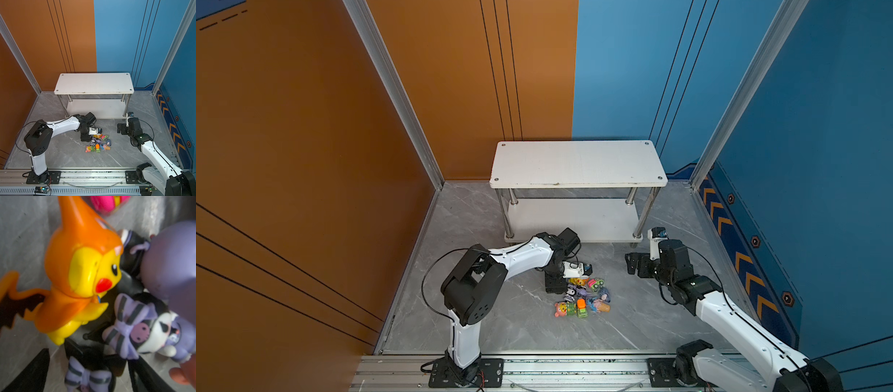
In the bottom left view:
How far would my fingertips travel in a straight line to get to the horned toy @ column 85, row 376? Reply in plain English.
The straight-line distance between the gripper tips and the horned toy @ column 85, row 376 is 0.9 inches.
